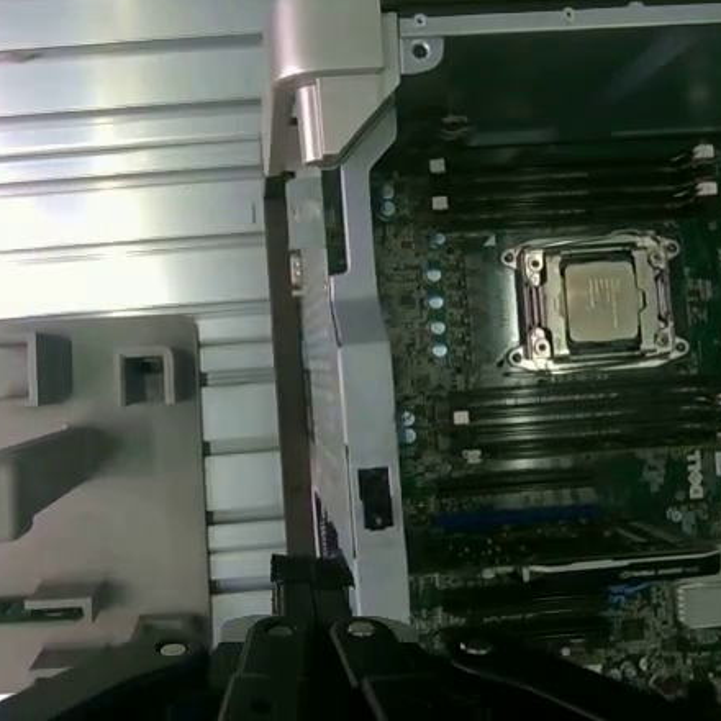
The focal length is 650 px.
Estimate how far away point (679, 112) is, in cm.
33.3
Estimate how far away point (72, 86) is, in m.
0.38
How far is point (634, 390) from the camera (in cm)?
35.8
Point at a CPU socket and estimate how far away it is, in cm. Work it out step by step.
Pixel: (592, 294)
Edge pixels: (518, 307), (669, 298)
Size in the image = √((669 - 518)² + (307 - 298)²) = 151 px
True size ≈ 8.5 cm
Depth = focal length × true size / size in the image = 650 × 8.5 / 151 = 36.6 cm
